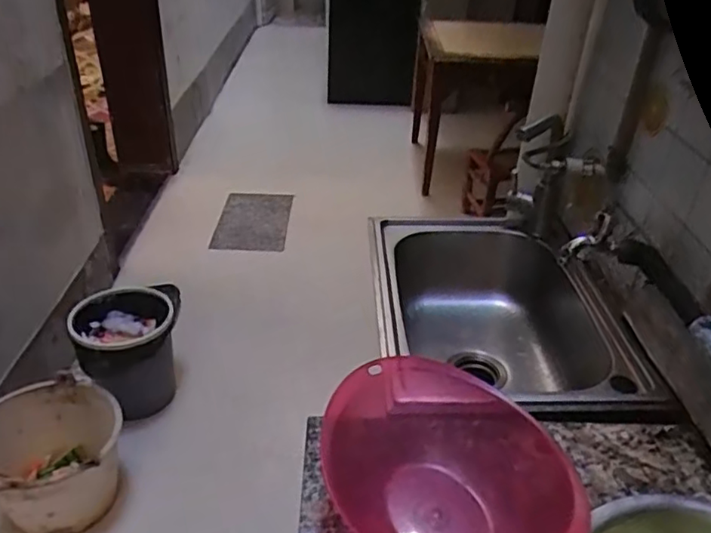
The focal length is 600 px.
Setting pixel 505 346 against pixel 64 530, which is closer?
pixel 505 346

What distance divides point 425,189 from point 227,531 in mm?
1574

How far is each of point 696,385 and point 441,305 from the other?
0.506 metres

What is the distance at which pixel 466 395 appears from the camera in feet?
2.583

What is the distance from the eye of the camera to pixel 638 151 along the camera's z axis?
89.7cm

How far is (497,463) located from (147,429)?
47.91 inches

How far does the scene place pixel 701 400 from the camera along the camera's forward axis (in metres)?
0.753

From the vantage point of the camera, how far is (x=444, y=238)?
1176 millimetres

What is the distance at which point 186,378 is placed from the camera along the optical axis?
1.767 metres

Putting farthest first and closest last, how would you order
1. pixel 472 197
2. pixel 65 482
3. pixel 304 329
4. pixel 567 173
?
pixel 472 197, pixel 304 329, pixel 65 482, pixel 567 173

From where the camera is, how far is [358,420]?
72.1 centimetres

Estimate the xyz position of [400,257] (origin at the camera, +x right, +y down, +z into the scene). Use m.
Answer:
(0.086, -0.018, 1.152)

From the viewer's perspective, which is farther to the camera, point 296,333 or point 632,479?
point 296,333

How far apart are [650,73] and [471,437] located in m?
0.552

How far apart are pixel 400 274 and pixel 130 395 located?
871 millimetres

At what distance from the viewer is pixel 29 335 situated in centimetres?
141.6

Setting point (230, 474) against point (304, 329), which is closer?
point (230, 474)

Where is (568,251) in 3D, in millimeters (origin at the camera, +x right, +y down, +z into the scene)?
(295, -21, 835)

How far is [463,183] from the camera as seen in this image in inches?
94.48

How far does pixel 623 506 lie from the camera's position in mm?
573

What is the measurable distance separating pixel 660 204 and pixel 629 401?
0.919 feet

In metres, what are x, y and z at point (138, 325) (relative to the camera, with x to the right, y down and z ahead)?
(-0.574, 0.157, 1.596)

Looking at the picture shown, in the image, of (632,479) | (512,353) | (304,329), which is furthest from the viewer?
(304,329)
